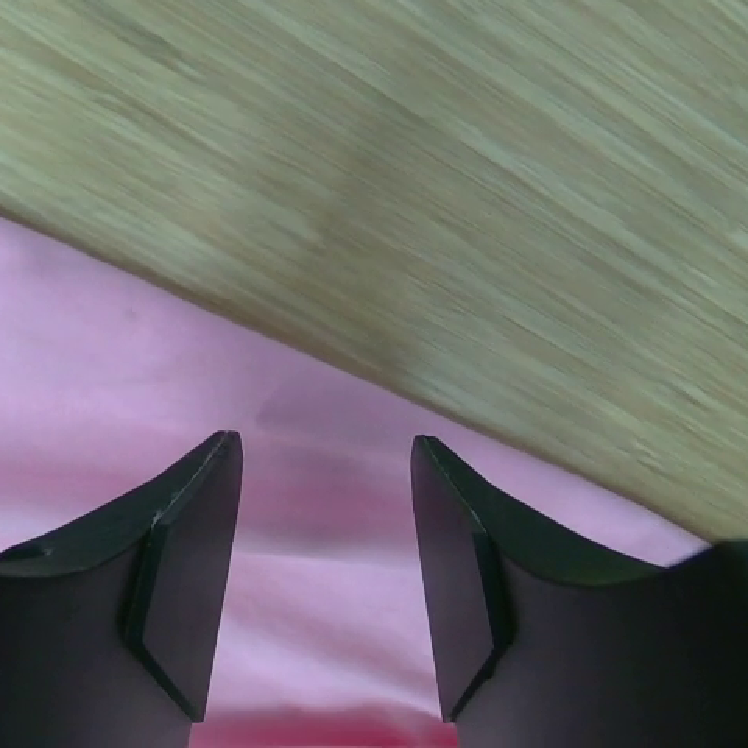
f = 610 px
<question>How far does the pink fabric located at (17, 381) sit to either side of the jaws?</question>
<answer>Looks like 3.4 in left.</answer>
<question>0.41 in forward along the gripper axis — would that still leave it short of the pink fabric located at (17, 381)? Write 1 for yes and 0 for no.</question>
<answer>1</answer>
